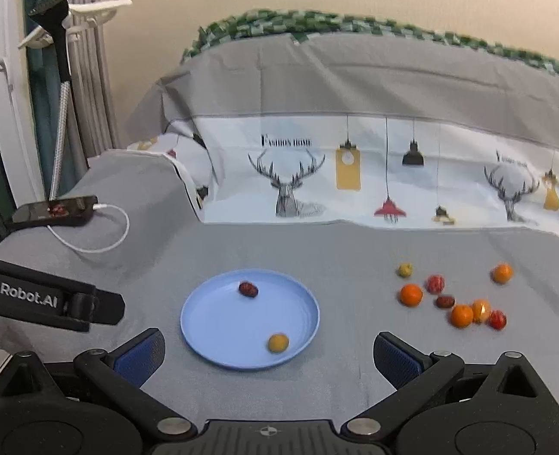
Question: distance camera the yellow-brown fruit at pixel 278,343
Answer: Around 407 mm.

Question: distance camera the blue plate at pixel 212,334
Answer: Around 437 mm.

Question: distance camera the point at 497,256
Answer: Around 584 mm.

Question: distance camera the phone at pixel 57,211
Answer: Around 419 mm.

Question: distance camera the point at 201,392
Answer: Around 354 mm.

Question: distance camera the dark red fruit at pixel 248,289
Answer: Around 506 mm.

